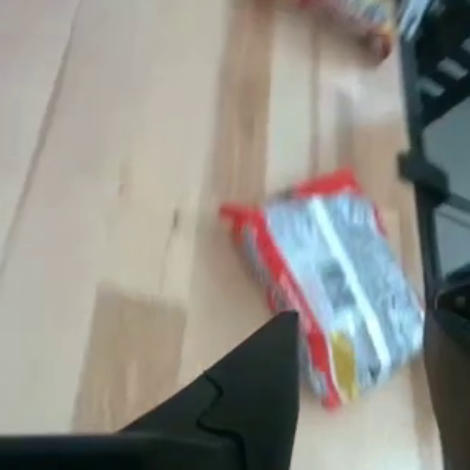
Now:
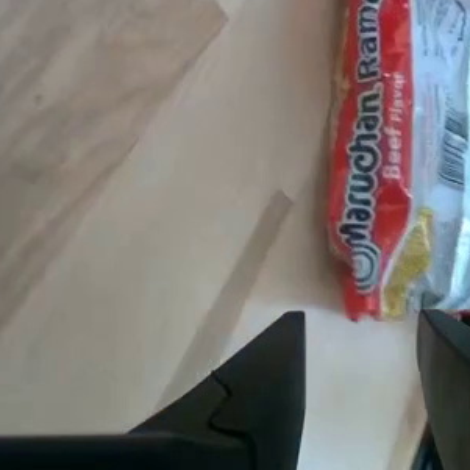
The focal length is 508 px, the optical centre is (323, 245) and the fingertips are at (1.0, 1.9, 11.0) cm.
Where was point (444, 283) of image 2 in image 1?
[375, 360]
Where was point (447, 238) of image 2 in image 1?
[361, 334]
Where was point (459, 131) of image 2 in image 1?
[336, 272]
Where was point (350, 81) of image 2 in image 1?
[264, 285]
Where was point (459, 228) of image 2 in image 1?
[366, 325]
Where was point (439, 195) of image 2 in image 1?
[342, 318]
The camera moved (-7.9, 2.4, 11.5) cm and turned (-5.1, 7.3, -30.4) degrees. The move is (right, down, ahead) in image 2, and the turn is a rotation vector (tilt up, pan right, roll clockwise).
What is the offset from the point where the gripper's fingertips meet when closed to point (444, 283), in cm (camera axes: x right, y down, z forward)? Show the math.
Same point in image 1: (375, 360)
Lens distortion: small
Without the rotation = (375, 360) rotated by (5.1, -7.3, 30.4) degrees = (260, 309)
Disparity in x = 260 − 444 = -184 px
Pixels from centre = 260 − 323 = -63 px
Depth = (focal length × move right − pixels from centre × move ahead) / disparity = (508 × (-7.9) − (-63) × 11.5) / (-184) = (-4013.2 − (-724.5)) / (-184) = -3288.7 / (-184) = 17.9 cm
Right of the camera = (x − centre x) × depth / focal length = (444 − 323) × 17.9 / 508 = 4.3 cm
Down from the camera = (y − centre y) × depth / focal length = (283 − 245) × 17.9 / 508 = 1.3 cm
From the fingertips = (right, down, depth) − fingertips = (4.3, 1.3, 17.9) − (1.0, 1.9, 11.0) = (3.3, -0.6, 6.9) cm
Between the fingers? no
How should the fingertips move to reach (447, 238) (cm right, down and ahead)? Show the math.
Same point in image 1: (361, 334)
Lens distortion: small
Without the rotation = (361, 334) rotated by (5.1, -7.3, 30.4) degrees = (261, 280)
Disparity in x = 261 − 447 = -186 px
Pixels from centre = 261 − 323 = -62 px
Depth = (focal length × move right − pixels from centre × move ahead) / disparity = (508 × (-7.9) − (-62) × 11.5) / (-186) = (-4013.2 − (-713)) / (-186) = -3300.2 / (-186) = 17.7 cm
Right of the camera = (x − centre x) × depth / focal length = (447 − 323) × 17.7 / 508 = 4.3 cm
Down from the camera = (y − centre y) × depth / focal length = (238 − 245) × 17.7 / 508 = -0.2 cm
From the fingertips = (right, down, depth) − fingertips = (4.3, -0.2, 17.7) − (1.0, 1.9, 11.0) = (3.3, -2.1, 6.7) cm
Between the fingers? no
